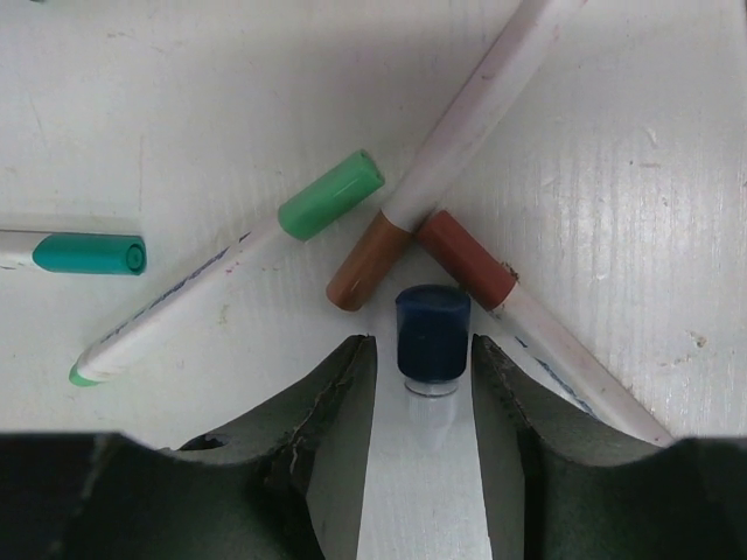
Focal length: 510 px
Q1. How far away does the teal-capped marker at x=89, y=252 sit from the point where this was shot?
[A] 15.7 centimetres
[B] 26.9 centimetres
[C] 79.4 centimetres
[D] 46.2 centimetres
A1. A

Q2. Measure the width of the blue-capped marker at x=432, y=334 from the image. [centimetres]
A2. 2.0 centimetres

Q3. From end to end, how long is the blue-capped marker at x=432, y=334?
[A] 6.9 centimetres
[B] 3.4 centimetres
A3. B

Q4. Depth estimate for the blue-capped marker at x=432, y=334, please.
[A] 7.3 centimetres
[B] 24.4 centimetres
[C] 13.3 centimetres
[D] 44.5 centimetres
A4. C

